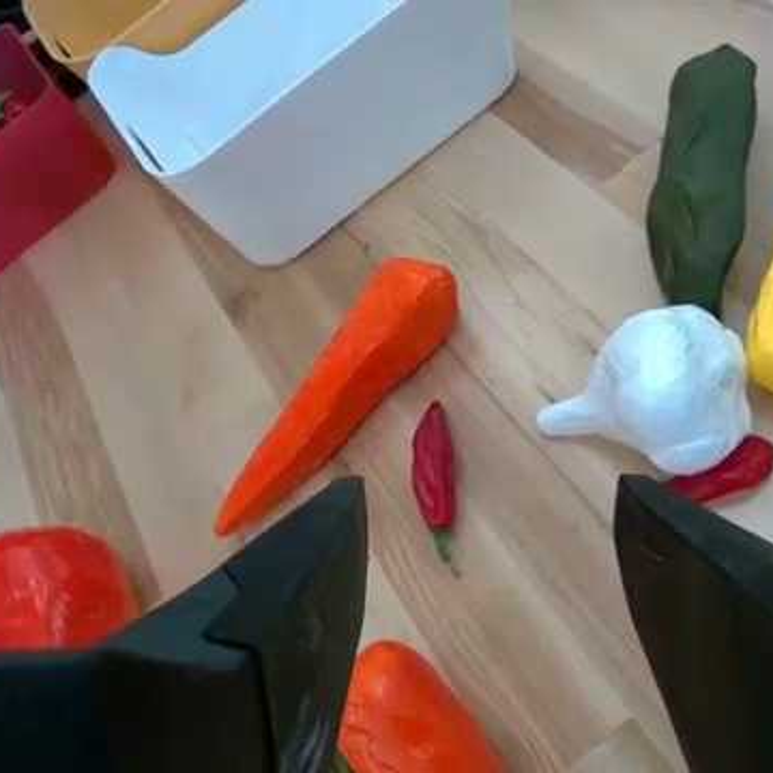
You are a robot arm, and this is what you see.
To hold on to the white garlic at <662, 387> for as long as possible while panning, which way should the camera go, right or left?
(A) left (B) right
B
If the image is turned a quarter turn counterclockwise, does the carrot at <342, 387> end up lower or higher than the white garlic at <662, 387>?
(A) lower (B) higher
A
